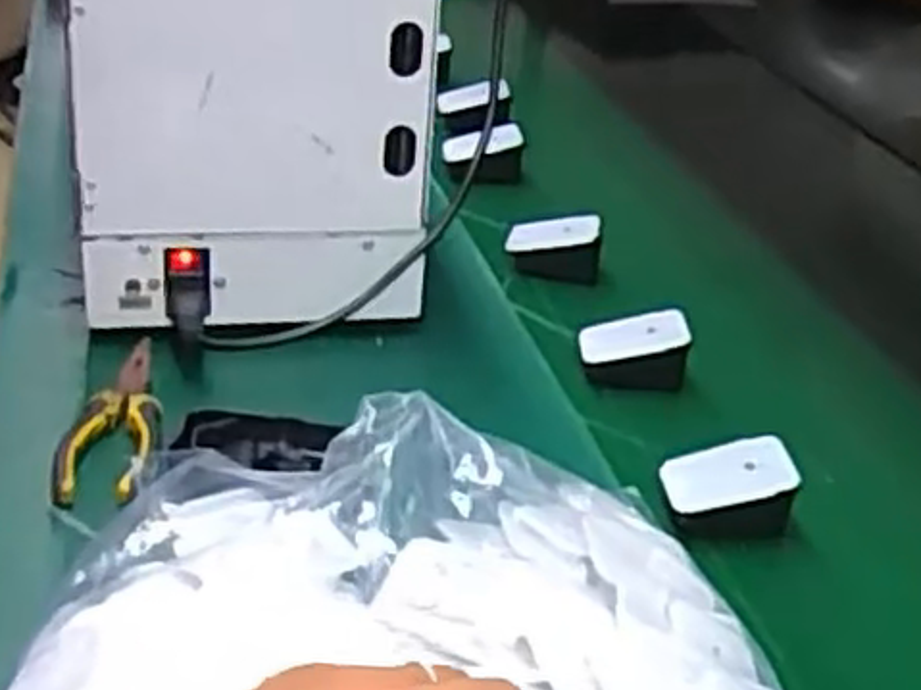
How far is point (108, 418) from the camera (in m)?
0.676
